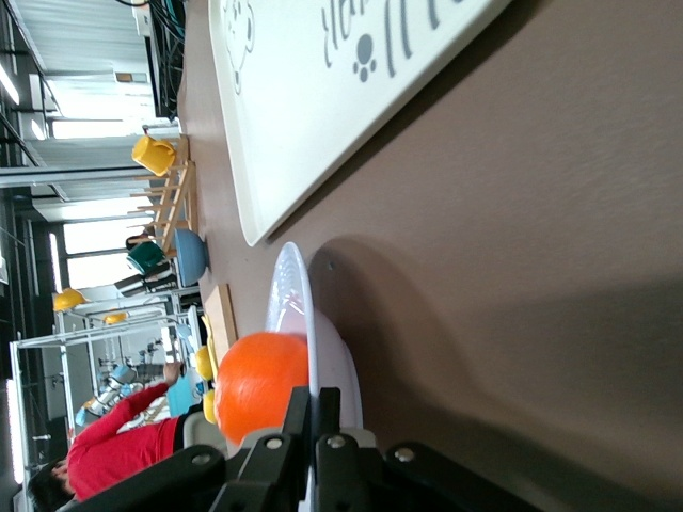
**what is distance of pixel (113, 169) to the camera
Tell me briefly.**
Approximately 124.6 cm.

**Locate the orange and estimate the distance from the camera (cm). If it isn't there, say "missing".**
(263, 384), 20.2 cm

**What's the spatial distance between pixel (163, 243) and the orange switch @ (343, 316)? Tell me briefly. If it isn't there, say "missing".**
missing

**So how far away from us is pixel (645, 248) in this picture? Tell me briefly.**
It's 8.9 cm away.

